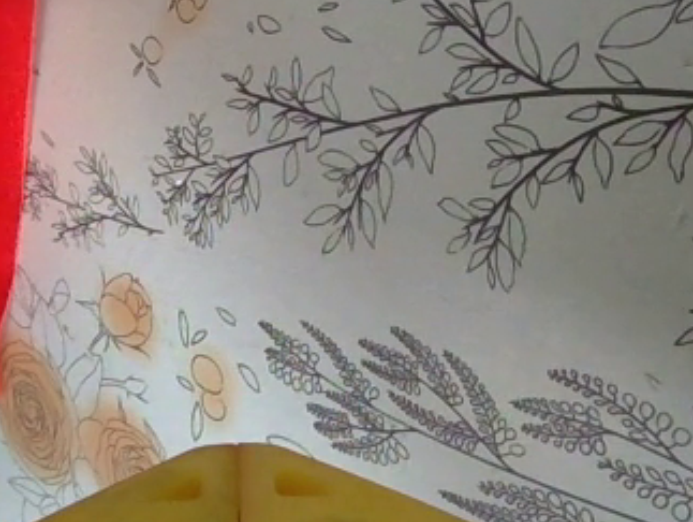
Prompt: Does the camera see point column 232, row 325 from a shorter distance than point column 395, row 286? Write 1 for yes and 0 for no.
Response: 0

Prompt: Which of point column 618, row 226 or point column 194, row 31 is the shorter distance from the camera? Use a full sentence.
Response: Between point column 618, row 226 and point column 194, row 31, the lens is nearest to point column 618, row 226.

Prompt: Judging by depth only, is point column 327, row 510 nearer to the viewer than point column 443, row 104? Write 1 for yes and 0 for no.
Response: 1

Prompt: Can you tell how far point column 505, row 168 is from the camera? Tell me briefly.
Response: The depth of point column 505, row 168 is 4.6in.

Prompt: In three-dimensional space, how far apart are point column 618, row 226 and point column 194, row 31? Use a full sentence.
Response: The distance separating point column 618, row 226 and point column 194, row 31 is roughly 3.2in.

